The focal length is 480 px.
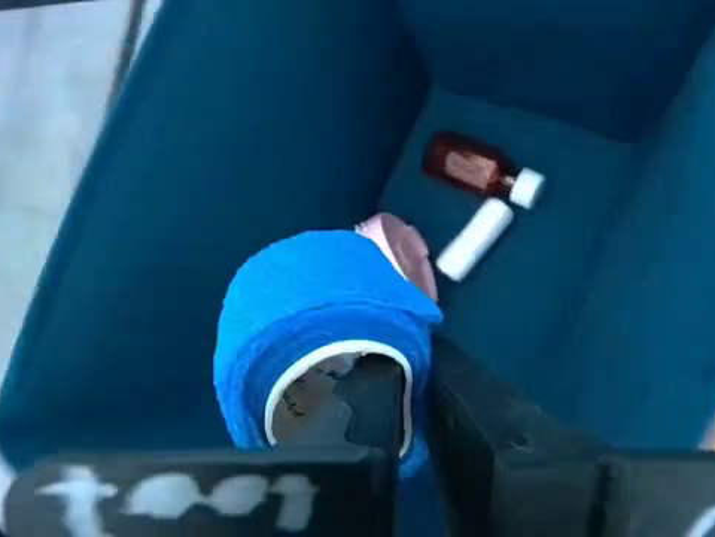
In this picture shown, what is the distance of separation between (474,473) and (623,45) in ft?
1.047

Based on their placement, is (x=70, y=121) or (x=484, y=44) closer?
(x=484, y=44)

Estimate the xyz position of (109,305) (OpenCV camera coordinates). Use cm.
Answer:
(-14.3, 2.1, 28.2)

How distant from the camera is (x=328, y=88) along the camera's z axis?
13.99 inches

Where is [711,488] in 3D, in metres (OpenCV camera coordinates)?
(0.027, 0.017, 0.035)

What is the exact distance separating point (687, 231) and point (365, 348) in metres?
0.187

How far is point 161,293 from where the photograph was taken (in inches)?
12.15

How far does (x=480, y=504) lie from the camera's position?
0.207ft

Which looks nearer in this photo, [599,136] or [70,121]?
[599,136]

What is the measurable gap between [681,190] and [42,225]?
8.062 feet

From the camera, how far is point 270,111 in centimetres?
32.1

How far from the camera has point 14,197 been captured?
2234 millimetres

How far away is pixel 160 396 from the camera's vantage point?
1.120 ft

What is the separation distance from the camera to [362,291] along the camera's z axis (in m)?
0.092

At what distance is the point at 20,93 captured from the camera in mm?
1996

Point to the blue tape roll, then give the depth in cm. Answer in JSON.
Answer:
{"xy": [316, 336], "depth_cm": 9.1}

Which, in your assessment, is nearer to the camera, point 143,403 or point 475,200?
point 143,403

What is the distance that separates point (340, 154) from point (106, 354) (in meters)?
0.226
